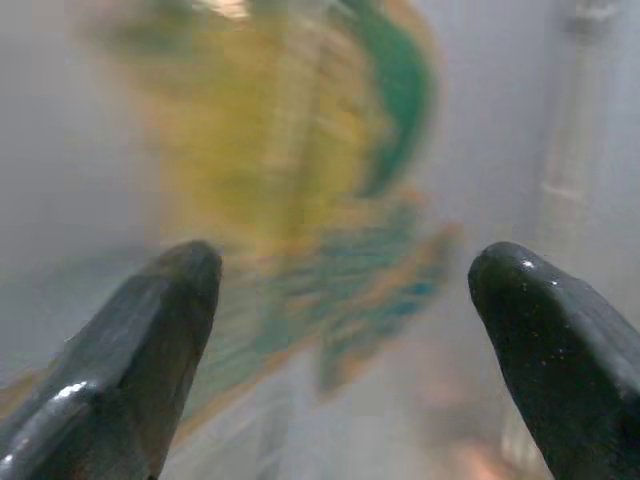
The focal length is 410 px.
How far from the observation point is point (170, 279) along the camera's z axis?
0.08 meters

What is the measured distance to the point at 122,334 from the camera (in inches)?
2.46

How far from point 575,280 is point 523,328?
0.044ft

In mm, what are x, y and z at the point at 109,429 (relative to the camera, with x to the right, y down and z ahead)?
(-30, 28, 57)

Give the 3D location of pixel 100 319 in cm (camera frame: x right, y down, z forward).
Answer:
(-3.6, 1.4, 6.5)

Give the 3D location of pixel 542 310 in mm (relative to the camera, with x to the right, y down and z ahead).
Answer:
(41, 14, 74)

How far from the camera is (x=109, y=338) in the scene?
0.203 ft

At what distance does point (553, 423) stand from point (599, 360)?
0.02 metres

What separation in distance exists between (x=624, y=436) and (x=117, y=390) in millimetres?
72

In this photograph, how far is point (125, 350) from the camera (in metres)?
0.06

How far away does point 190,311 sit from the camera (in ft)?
0.26

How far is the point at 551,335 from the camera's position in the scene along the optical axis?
2.82 inches

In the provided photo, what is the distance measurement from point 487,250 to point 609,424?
45 millimetres

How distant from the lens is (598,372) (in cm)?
6.1

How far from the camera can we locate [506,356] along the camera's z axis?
86mm

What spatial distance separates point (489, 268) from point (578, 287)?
0.02 m

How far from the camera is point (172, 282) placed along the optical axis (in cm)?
7.6

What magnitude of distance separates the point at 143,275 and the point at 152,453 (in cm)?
3.1
